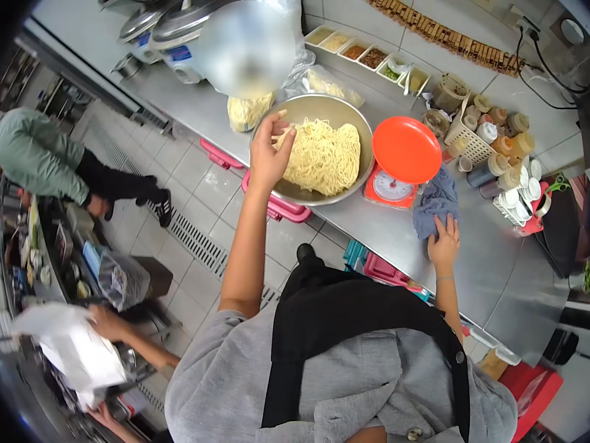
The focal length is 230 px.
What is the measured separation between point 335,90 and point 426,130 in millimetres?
269

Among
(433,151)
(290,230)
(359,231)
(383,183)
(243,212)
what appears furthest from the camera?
(290,230)

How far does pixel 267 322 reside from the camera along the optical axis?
0.240 meters

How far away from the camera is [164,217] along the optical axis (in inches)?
59.51

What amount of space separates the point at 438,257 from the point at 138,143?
240.3 centimetres

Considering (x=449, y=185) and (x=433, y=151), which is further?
(x=449, y=185)

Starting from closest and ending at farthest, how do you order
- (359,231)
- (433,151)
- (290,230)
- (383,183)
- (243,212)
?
1. (243,212)
2. (433,151)
3. (383,183)
4. (359,231)
5. (290,230)

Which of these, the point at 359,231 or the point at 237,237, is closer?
the point at 237,237

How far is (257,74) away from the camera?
2.076ft

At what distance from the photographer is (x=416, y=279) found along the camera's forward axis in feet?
1.807

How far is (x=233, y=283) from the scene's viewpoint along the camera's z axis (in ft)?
1.186

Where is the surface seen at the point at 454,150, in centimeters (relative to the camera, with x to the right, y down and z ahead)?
(44.3, -20.1, 50.0)

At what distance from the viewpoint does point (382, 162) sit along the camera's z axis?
44.5cm

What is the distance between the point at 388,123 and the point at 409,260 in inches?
14.22

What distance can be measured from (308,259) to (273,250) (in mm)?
248

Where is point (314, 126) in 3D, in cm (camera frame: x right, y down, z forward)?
(5.1, -26.6, 60.0)

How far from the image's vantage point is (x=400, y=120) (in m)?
0.415

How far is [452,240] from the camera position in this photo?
46.4cm

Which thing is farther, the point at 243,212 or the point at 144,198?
the point at 144,198

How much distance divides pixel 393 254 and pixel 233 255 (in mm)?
420

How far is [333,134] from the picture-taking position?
1.895 ft

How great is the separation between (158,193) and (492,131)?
1933 millimetres

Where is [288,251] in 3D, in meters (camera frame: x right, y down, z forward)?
(-0.043, 0.185, 1.392)
